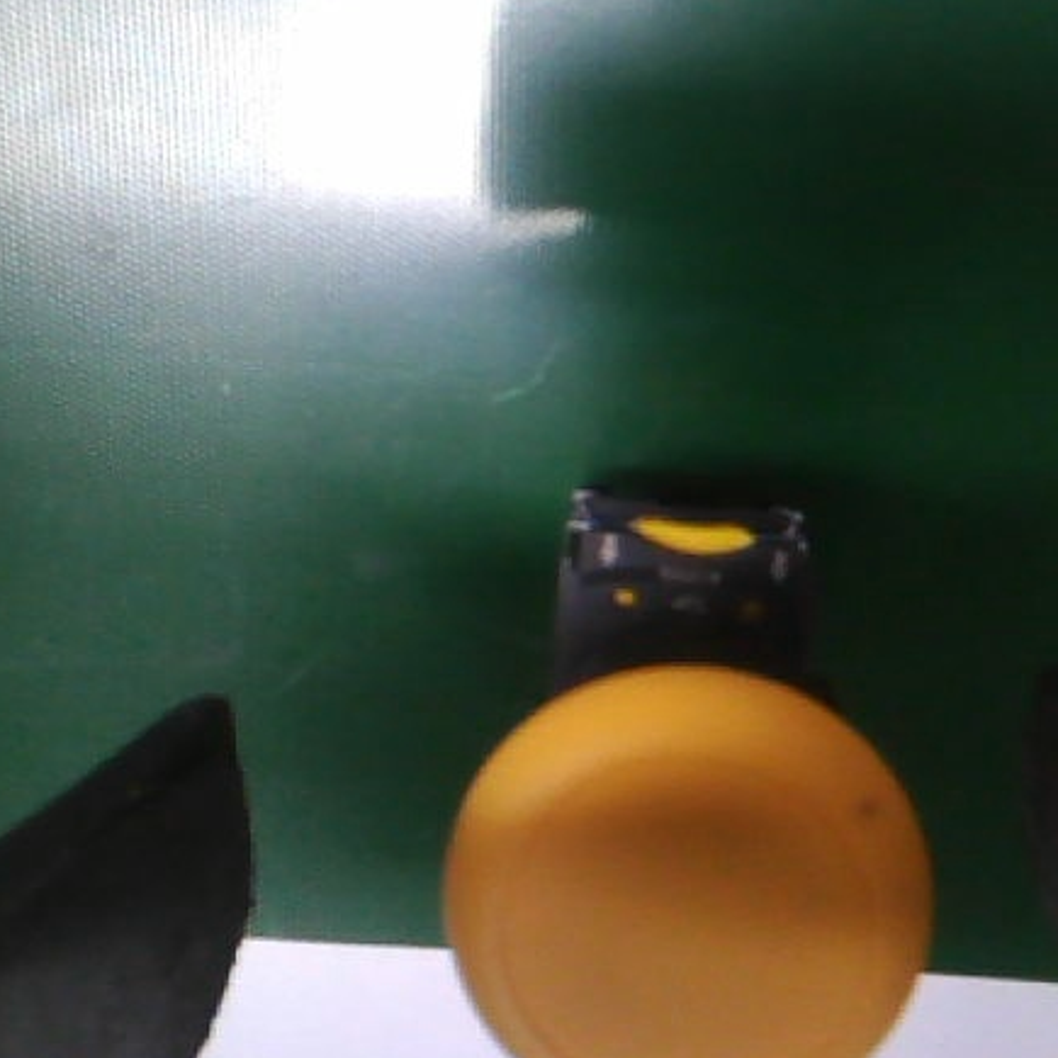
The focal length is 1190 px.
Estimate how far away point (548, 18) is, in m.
0.15
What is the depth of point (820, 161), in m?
0.15
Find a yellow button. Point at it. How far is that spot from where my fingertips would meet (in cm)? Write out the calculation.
Where the fingertips would meet: at (648, 776), depth ≈ 11.7 cm
Yellow button: at (689, 881), depth ≈ 9.4 cm
Ahead = object depth − fingertip depth = 9.4 − 11.7 = -2.3 cm
Right of the fingertips ≈ 0.3 cm
Down from the fingertips ≈ 0.2 cm
Straight-line distance = √(ahead² + right² + down²) = √((-2.3)² + 0.3² + 0.2²) = 2.3 cm
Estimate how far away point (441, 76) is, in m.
0.15
